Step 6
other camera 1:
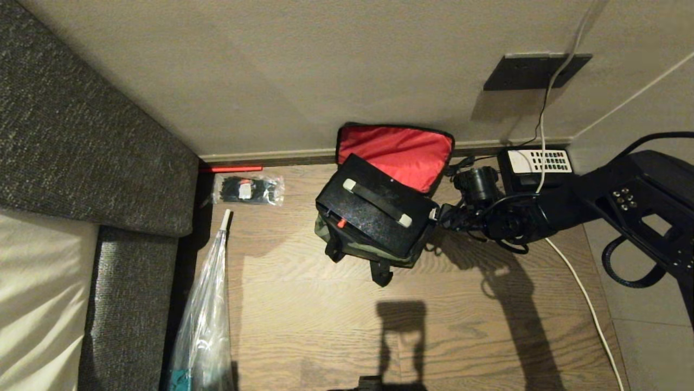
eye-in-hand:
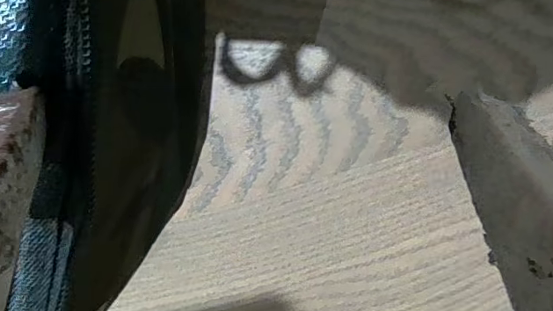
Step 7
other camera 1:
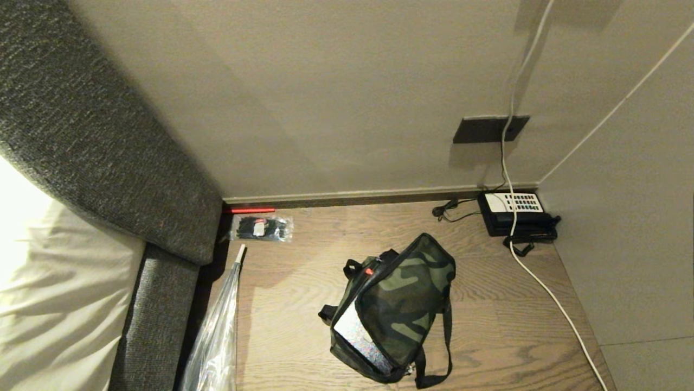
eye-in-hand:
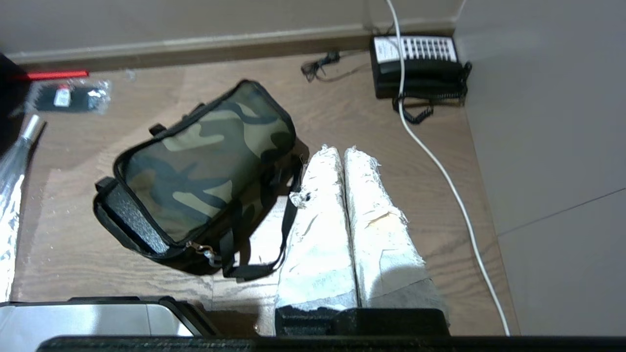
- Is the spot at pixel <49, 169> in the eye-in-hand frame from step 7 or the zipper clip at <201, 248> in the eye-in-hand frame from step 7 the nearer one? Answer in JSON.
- {"value": "zipper clip at <201, 248> in the eye-in-hand frame from step 7"}
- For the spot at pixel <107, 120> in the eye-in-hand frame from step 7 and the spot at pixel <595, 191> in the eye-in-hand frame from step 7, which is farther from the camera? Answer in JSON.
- {"value": "spot at pixel <107, 120> in the eye-in-hand frame from step 7"}
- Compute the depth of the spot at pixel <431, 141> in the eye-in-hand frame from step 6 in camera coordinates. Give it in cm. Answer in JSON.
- {"value_cm": 29.8}
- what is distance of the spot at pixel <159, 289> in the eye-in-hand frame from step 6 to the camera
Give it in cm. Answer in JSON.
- {"value_cm": 34.5}
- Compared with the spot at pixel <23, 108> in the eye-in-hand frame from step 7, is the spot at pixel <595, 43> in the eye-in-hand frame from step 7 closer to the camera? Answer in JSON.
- {"value": true}
